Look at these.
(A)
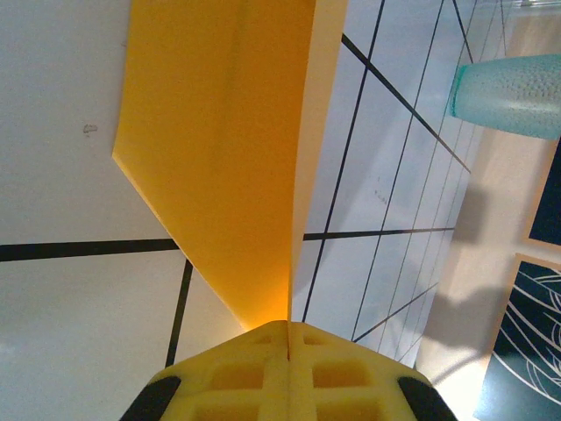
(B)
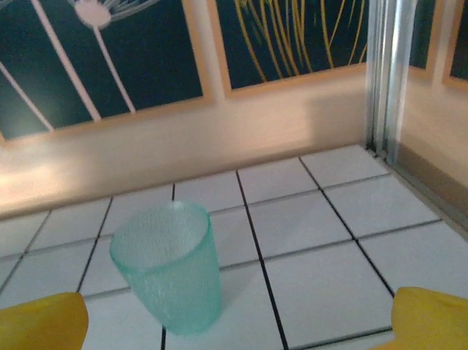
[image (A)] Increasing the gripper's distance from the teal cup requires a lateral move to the left.
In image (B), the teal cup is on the left.
